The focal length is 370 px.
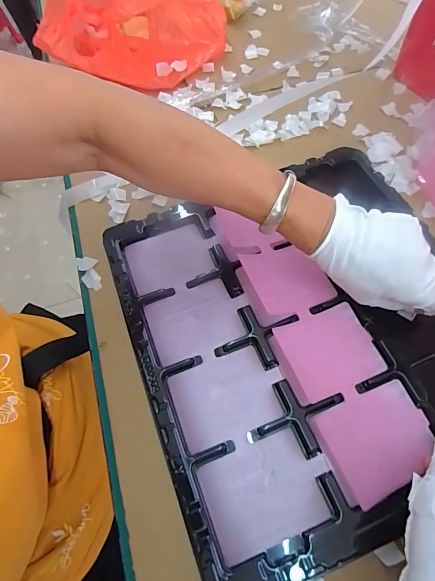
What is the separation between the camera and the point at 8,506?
0.713 feet

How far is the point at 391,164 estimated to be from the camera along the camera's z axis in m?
0.463

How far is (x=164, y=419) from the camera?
12.96 inches

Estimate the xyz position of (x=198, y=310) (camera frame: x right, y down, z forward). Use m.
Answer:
(-0.020, 0.020, 0.386)

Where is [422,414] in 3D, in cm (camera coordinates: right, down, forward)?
(17.4, 10.6, 31.7)

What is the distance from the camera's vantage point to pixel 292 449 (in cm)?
31.9

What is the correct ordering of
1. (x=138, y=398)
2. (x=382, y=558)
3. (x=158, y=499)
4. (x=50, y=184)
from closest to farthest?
(x=382, y=558) < (x=158, y=499) < (x=138, y=398) < (x=50, y=184)

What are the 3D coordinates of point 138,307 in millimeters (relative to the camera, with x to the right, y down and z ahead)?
(-81, 18, 382)

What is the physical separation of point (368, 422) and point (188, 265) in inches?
9.21

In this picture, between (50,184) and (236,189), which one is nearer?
(236,189)

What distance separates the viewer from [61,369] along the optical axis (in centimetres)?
37.7

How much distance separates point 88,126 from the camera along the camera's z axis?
0.871 feet

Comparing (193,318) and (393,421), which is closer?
(393,421)

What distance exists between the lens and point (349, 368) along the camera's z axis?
0.337 m

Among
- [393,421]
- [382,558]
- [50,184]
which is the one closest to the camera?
[382,558]

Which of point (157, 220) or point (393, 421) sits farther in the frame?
point (157, 220)

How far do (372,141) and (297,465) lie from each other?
411mm

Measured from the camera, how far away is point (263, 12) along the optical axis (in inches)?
25.72

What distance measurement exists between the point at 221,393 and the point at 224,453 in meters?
0.051

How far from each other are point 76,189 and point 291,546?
0.440 meters

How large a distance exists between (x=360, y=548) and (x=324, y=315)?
184mm

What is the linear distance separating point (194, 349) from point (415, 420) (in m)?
0.203

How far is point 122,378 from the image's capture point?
0.653 metres
